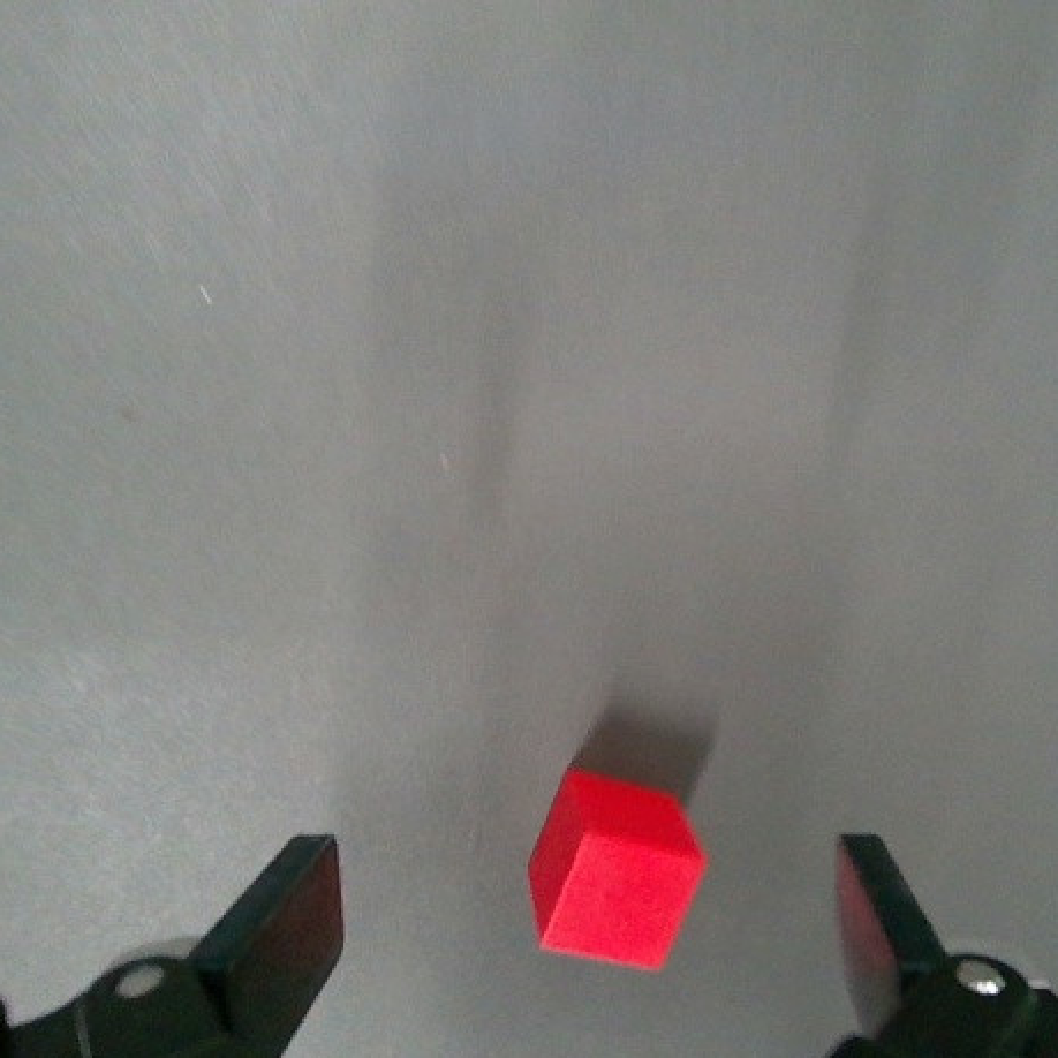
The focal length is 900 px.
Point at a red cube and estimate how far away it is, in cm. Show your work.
Location: (618, 858)
Opposite edges: (592, 957), (637, 788)
Size in the image = sqrt((637 - 592)^2 + (957 - 788)^2) = 175 px
True size: about 4.7 cm
Distance = focal length * true size / size in the image = 900 * 4.7 / 175 = 24.2 cm
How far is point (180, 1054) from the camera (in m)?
0.088
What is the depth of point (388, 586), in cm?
23.2
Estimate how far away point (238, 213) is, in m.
0.204
